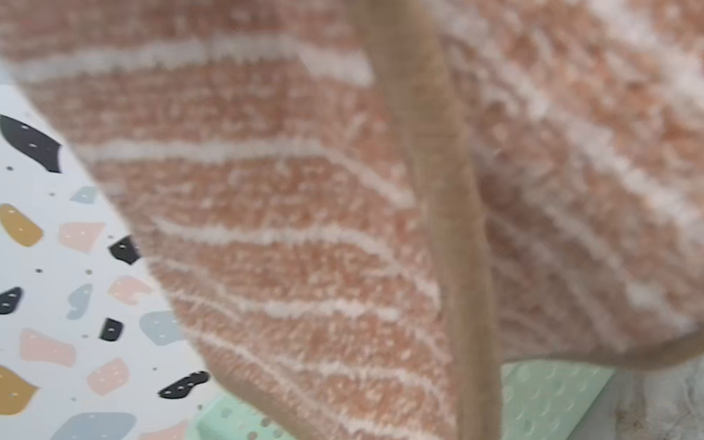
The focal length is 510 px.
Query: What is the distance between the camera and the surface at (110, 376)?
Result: 50.8 centimeters
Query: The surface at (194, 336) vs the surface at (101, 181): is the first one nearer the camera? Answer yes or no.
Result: no
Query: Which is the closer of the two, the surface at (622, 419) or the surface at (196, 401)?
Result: the surface at (622, 419)
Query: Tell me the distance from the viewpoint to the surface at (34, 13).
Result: 8.8 centimeters
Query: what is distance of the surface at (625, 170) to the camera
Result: 5.5 centimeters
